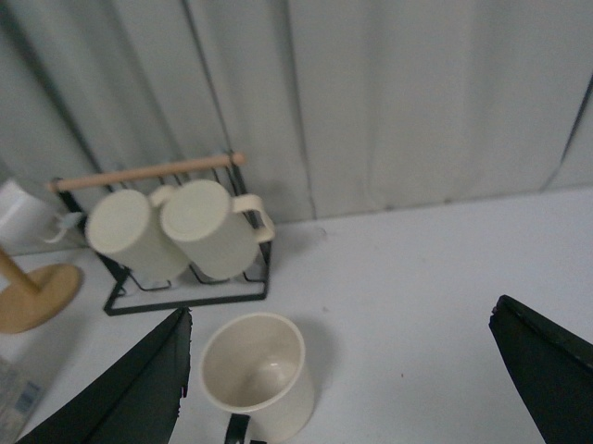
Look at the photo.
Order the surface at column 480, row 185 and the surface at column 22, row 398 by distance to the camera: which is closest?

Of the surface at column 480, row 185 and the surface at column 22, row 398, nearest the camera position is the surface at column 22, row 398.

What distance is the surface at column 465, row 96 from the camera at?

In camera coordinates, the surface at column 465, row 96 has a depth of 0.427 meters.

Depth of the surface at column 5, row 92 from the viewer?

The distance from the camera to the surface at column 5, row 92 is 0.422 meters.

What's the camera's distance to the surface at column 436, row 88?

Seen from the camera, the surface at column 436, row 88 lies at a depth of 0.420 meters.

